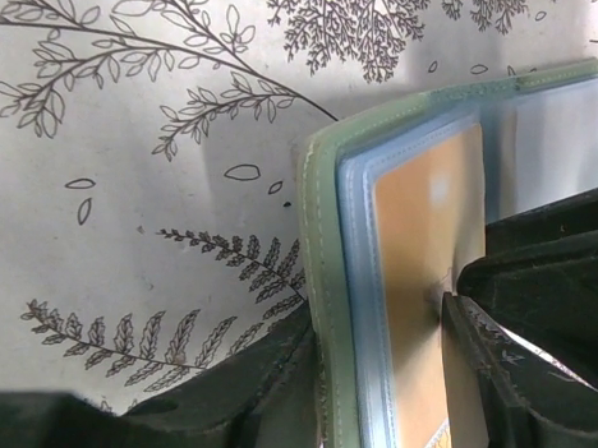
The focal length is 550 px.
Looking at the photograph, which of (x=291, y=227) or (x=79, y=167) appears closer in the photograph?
(x=79, y=167)

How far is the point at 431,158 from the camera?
0.135 meters

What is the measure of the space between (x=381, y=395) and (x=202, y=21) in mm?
96

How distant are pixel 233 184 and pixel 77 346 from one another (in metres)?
0.047

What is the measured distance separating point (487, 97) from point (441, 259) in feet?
0.173

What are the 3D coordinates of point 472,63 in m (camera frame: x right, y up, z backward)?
(0.052, 0.048, -0.159)

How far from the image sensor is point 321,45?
0.437 feet

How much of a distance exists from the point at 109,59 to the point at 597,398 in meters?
0.104

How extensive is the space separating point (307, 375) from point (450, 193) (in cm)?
6.7

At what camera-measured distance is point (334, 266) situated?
118 millimetres

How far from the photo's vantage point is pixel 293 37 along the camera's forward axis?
0.425 ft

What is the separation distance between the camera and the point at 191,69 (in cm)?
12.0

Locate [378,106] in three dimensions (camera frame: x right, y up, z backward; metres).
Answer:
(0.020, 0.029, -0.137)

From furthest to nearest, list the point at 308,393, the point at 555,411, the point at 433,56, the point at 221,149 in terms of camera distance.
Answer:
the point at 433,56 → the point at 221,149 → the point at 308,393 → the point at 555,411

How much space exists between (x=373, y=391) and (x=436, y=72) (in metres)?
0.089

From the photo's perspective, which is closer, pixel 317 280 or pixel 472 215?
pixel 317 280

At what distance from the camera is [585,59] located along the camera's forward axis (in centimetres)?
18.7

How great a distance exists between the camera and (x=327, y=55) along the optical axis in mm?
135

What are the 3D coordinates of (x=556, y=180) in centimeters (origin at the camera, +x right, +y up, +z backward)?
(8.9, 1.5, -17.9)

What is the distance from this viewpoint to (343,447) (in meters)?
0.130

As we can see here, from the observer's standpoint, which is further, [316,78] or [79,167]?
[316,78]

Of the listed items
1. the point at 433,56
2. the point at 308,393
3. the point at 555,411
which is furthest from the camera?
the point at 433,56

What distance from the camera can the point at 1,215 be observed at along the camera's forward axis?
0.361 feet
